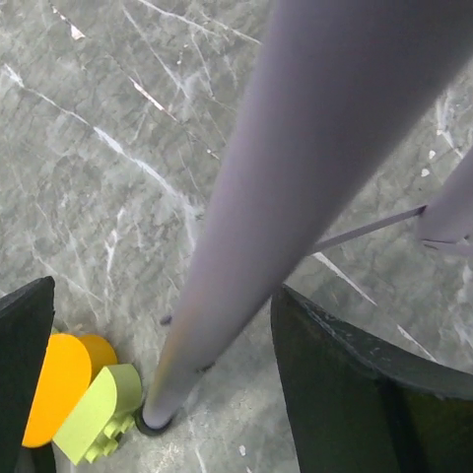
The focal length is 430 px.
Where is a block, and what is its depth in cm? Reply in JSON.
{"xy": [101, 418], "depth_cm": 21.1}
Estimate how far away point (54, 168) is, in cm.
30.0
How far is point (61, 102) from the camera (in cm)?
31.2
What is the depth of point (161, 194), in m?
0.268
